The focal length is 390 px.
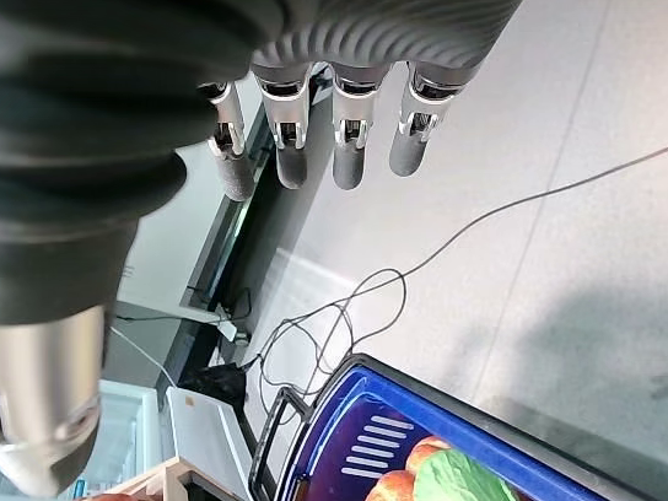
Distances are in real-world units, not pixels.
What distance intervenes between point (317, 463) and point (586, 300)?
0.517 meters

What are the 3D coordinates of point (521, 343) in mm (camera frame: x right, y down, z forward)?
(345, 173, 723)

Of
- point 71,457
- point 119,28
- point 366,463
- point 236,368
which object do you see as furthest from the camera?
point 236,368

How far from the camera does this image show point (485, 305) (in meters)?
0.807

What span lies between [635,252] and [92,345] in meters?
0.769

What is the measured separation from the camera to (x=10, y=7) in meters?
0.036

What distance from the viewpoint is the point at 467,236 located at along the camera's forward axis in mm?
904

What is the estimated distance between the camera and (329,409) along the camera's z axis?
0.467 metres

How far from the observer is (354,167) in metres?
0.192

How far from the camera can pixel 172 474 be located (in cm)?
55.8

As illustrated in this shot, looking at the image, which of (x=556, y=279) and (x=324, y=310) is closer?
(x=556, y=279)

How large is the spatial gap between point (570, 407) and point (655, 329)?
0.170 meters

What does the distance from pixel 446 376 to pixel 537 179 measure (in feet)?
1.459

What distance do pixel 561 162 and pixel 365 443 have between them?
64.5cm

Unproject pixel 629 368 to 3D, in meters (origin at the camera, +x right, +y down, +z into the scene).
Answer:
(0.441, 0.178, 0.586)

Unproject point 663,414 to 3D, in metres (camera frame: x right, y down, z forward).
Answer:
(0.455, 0.227, 0.536)

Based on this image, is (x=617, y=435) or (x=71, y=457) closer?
(x=71, y=457)

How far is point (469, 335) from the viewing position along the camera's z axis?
0.814m

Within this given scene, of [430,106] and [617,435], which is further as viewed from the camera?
[617,435]

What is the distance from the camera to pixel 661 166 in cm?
64.5

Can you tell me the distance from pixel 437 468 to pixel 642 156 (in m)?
0.636

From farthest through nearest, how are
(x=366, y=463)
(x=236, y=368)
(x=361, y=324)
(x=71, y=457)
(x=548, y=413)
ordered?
1. (x=236, y=368)
2. (x=361, y=324)
3. (x=548, y=413)
4. (x=366, y=463)
5. (x=71, y=457)

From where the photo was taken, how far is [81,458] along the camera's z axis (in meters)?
0.069
